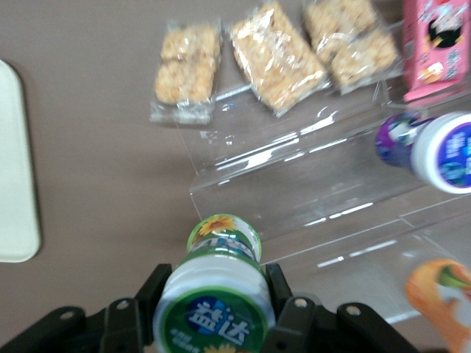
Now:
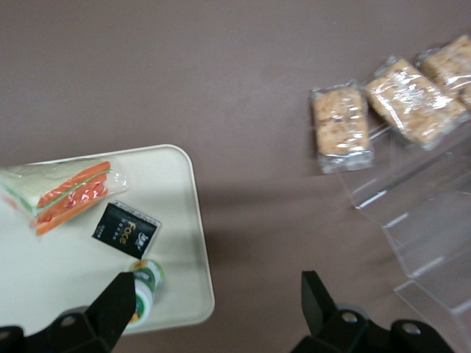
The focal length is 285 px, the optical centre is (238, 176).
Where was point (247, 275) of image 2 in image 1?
[79, 222]
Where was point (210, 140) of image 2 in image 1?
[47, 62]
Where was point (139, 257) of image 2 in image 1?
out of view
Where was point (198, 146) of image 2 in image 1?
[33, 66]
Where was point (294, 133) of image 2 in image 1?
[145, 72]
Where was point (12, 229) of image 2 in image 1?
out of view
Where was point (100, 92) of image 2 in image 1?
out of view
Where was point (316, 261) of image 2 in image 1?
[155, 223]
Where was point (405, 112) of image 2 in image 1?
[266, 67]
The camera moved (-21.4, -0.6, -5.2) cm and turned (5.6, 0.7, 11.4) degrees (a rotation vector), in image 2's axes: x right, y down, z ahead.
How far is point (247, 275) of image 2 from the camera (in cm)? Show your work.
In image 1: (79, 222)
Lens distortion: small
Without the rotation = (79, 222) rotated by (-5.6, -0.7, -11.4) degrees = (86, 284)
Shift in x = 86 - 247 = -161 px
Pixels from centre = 86 - 238 = -152 px
Depth = (focal length * move right - pixels from centre * move ahead) / shift = (285 * (-21.4) - (-152) * (-5.2)) / (-161) = (-6099 - 790.4) / (-161) = -6889.4 / (-161) = 42.8 cm
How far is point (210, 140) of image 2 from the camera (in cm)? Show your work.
In image 1: (47, 62)
Lens distortion: small
Without the rotation = (47, 62) rotated by (-5.6, -0.7, -11.4) degrees = (31, 131)
Shift in x = 31 - 210 = -179 px
Pixels from centre = 31 - 238 = -207 px
Depth = (focal length * move right - pixels from centre * move ahead) / shift = (285 * (-21.4) - (-207) * (-5.2)) / (-179) = (-6099 - 1076.4) / (-179) = -7175.4 / (-179) = 40.1 cm
